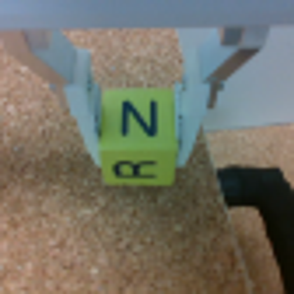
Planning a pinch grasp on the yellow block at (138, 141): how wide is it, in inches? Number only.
1.3
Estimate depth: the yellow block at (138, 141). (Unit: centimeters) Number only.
17.4
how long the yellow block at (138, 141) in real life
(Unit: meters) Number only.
0.050
